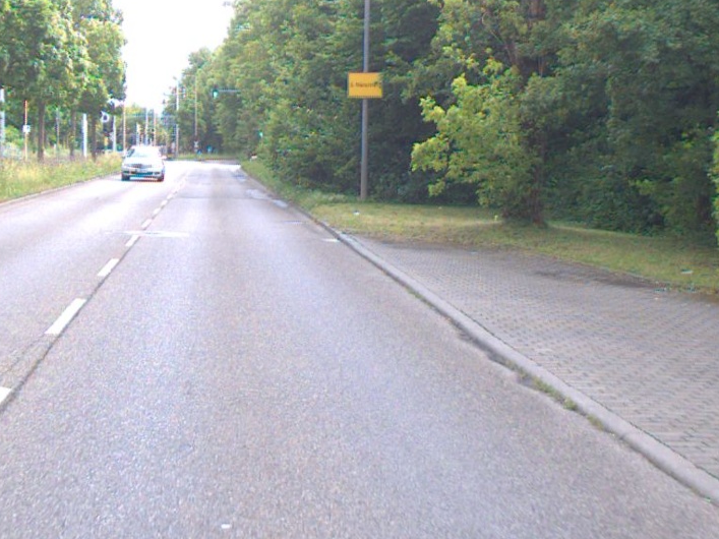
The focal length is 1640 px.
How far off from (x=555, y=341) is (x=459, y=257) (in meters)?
9.58

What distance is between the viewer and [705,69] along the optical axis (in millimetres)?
23088

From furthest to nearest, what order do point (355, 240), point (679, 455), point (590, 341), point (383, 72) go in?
point (383, 72) > point (355, 240) > point (590, 341) > point (679, 455)

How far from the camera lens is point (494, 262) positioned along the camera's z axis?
2249cm

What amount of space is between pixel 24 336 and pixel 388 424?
15.3 ft

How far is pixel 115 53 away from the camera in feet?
245

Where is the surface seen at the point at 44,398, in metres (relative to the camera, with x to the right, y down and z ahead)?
(-1.93, 0.75, 10.04)

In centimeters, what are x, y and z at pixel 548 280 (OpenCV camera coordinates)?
(228, 11, 2001)

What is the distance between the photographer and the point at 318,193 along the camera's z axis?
136ft

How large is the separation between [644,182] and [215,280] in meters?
13.1

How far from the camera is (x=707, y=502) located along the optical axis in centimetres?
761

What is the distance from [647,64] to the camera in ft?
78.6

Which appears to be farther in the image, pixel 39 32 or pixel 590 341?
pixel 39 32

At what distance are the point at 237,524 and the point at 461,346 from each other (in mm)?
6825

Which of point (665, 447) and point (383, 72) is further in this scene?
point (383, 72)

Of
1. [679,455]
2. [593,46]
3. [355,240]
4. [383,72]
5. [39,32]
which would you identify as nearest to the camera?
[679,455]

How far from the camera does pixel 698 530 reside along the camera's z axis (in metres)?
7.01

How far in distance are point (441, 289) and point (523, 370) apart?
608 cm

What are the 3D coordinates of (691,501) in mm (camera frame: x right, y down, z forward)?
(1484, 986, 7560)

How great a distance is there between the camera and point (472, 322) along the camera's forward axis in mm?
14988

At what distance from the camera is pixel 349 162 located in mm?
43330

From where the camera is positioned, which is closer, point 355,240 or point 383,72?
point 355,240

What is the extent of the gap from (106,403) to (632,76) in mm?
16202
